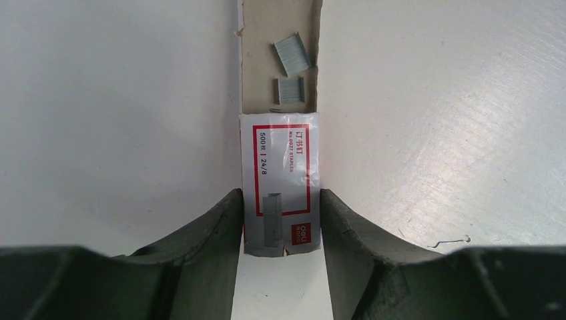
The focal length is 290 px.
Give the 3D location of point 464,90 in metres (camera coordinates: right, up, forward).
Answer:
(0.087, 0.035, 0.139)

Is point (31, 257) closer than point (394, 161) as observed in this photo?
Yes

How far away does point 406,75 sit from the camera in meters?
0.14

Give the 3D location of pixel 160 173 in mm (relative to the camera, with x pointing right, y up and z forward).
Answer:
(-68, -6, 157)

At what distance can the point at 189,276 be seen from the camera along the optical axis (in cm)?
6.2

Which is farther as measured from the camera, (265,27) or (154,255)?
(265,27)

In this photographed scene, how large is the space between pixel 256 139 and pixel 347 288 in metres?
0.07

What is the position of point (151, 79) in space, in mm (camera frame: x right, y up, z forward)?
(-70, 44, 150)

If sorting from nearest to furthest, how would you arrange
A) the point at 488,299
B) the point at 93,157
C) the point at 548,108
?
the point at 488,299, the point at 548,108, the point at 93,157

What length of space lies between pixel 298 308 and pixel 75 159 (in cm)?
15.1

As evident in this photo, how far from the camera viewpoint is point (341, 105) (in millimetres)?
144

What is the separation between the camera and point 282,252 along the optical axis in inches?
5.35

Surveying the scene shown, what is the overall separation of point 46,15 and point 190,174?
0.11 meters

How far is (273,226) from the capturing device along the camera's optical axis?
0.442 ft

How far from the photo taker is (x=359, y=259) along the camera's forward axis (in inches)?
2.81

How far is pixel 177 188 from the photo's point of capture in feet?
0.52

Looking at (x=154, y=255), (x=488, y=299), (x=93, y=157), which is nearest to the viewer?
(x=488, y=299)

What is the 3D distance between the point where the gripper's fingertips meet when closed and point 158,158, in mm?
70

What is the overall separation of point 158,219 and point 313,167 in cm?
9.3

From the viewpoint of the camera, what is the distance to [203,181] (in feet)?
0.51

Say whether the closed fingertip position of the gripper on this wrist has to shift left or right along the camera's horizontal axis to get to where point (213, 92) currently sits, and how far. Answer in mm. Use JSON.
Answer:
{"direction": "left", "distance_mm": 35}

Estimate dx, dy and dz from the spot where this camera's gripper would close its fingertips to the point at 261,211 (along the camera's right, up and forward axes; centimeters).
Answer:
(-0.9, -0.5, -1.6)

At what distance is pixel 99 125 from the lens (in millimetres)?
156

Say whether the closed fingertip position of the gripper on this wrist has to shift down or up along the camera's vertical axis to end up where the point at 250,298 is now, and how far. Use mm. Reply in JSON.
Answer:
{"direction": "down", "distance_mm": 60}

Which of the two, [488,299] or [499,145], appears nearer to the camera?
[488,299]

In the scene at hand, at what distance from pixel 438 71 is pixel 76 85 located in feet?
0.62

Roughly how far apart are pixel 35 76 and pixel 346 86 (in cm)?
16.8
